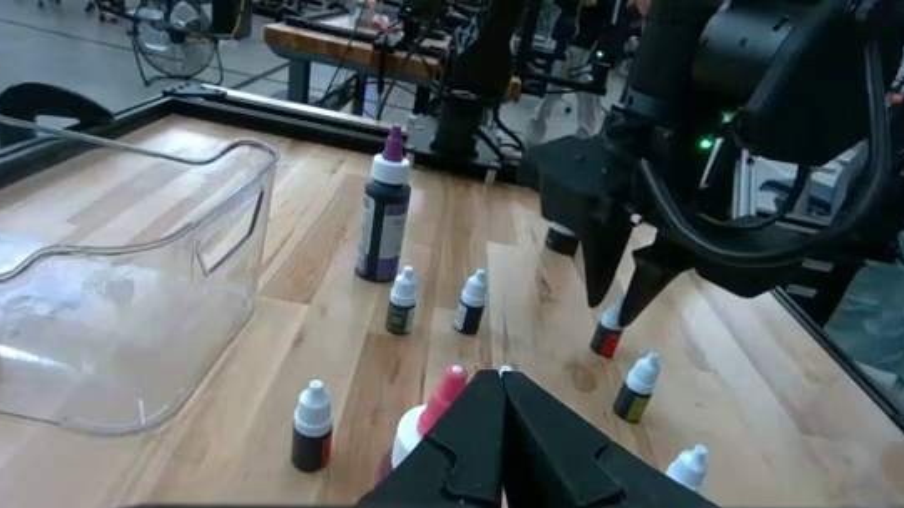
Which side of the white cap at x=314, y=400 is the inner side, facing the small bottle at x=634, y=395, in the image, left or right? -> right
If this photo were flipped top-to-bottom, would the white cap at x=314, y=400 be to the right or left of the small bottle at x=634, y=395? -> left
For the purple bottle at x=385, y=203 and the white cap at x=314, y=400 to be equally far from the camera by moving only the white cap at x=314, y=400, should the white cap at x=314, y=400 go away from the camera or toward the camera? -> away from the camera
